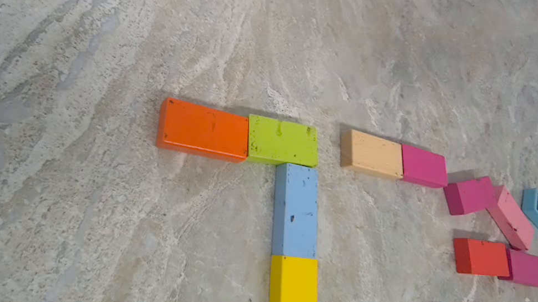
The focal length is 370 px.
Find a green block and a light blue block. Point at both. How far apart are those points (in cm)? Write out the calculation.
Green block: pixel (280, 141), depth: about 27.3 cm
Light blue block: pixel (295, 178), depth: about 27.0 cm
Offset across the image: about 2.7 cm
Depth offset = 27.3 - 27.0 = 0.3 cm
Distance = sqrt(offset across the image^2 + depth offset^2) = sqrt(2.7^2 + 0.3^2) = 2.7 cm
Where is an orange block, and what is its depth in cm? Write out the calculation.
Location: (195, 130)
Edge pixels: (159, 121), (248, 139)
Apparent span = sqrt((248 - 159)^2 + (139 - 121)^2) = 91 px
Physical span: about 6.2 cm
Depth = focal length * physical span / apparent span = 370 * 6.2 / 91 = 25.2 cm
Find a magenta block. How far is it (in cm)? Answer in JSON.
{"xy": [421, 164], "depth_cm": 33.9}
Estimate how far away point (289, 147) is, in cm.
27.6
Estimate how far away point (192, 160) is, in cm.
25.3
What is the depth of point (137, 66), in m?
0.253
